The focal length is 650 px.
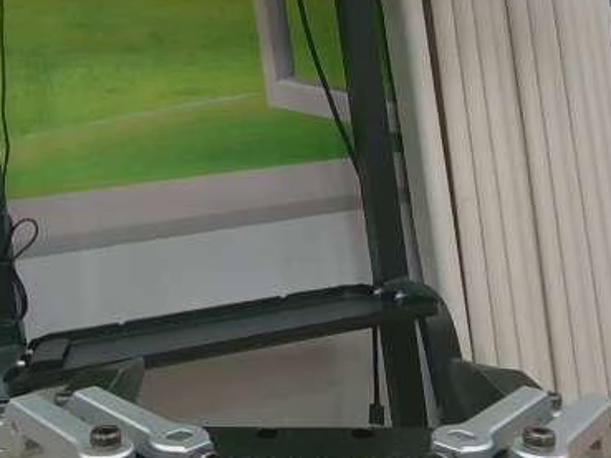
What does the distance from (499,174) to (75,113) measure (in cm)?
62.5

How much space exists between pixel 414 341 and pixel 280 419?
25.3cm

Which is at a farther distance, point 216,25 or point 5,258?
point 216,25

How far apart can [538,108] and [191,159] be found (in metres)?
0.530

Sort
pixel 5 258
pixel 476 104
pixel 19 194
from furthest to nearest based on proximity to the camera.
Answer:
pixel 476 104 → pixel 19 194 → pixel 5 258

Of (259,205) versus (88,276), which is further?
(259,205)

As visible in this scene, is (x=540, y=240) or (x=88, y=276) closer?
(x=88, y=276)

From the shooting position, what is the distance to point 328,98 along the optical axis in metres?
0.952

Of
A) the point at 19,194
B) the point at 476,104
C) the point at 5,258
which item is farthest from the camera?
the point at 476,104

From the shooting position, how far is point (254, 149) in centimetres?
100.3

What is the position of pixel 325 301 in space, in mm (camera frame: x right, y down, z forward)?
(26, 99, 887)

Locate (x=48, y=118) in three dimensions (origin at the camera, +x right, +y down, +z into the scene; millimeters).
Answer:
(-367, -159, 903)

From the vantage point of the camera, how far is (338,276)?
105.1cm

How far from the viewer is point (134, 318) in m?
0.946

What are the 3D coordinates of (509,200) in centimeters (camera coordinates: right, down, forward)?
(29.9, -4.1, 97.4)

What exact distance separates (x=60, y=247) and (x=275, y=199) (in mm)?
330

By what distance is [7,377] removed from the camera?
26.32 inches

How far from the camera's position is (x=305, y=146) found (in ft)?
3.378

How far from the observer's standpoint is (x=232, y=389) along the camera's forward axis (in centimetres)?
99.1

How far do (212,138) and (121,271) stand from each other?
243mm

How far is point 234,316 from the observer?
831 mm

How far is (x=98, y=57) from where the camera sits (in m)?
0.925

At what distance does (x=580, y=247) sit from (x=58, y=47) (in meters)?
0.832
